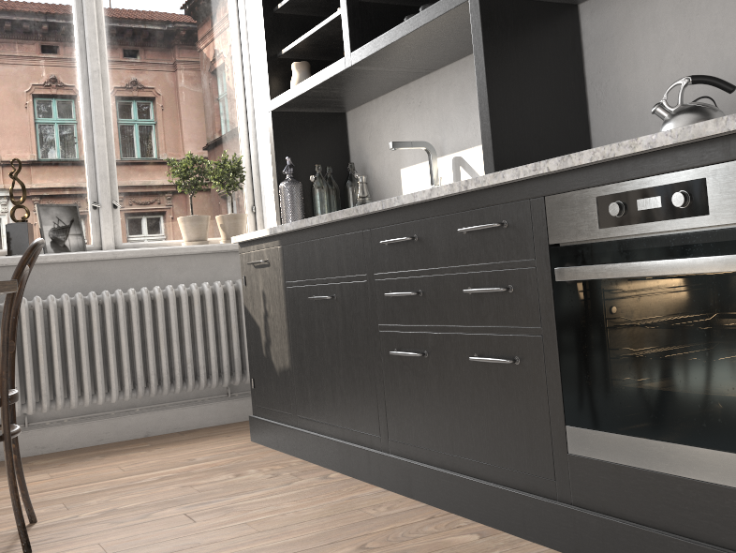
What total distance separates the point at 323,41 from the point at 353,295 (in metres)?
1.40

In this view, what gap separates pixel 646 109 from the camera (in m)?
2.51

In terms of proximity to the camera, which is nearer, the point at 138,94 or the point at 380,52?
the point at 380,52

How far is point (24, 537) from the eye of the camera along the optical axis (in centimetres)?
238

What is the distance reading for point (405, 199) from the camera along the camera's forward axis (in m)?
2.51

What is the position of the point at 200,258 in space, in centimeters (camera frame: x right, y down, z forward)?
(-89, -10, 437)

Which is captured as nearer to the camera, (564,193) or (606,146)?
(606,146)

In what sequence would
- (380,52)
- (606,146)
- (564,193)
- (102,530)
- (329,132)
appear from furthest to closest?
(329,132) → (380,52) → (102,530) → (564,193) → (606,146)

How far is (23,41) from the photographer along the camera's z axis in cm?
420

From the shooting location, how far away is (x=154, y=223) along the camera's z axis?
449cm

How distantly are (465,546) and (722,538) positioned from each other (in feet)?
2.23

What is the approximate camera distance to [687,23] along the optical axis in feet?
7.74

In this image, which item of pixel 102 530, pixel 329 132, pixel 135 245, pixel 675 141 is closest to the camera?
pixel 675 141

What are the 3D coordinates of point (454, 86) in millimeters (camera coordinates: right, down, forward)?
(345, -758, 3319)

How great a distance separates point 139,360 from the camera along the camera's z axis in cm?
401

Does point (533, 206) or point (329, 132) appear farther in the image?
point (329, 132)

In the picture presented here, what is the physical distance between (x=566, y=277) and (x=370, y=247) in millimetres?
958

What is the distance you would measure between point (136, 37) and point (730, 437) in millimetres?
3825

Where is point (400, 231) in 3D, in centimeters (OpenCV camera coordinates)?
(10, -14, 261)

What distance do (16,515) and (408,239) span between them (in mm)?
1407

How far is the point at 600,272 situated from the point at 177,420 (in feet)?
9.62

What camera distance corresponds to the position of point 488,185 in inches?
85.3

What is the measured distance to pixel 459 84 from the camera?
3.29 metres
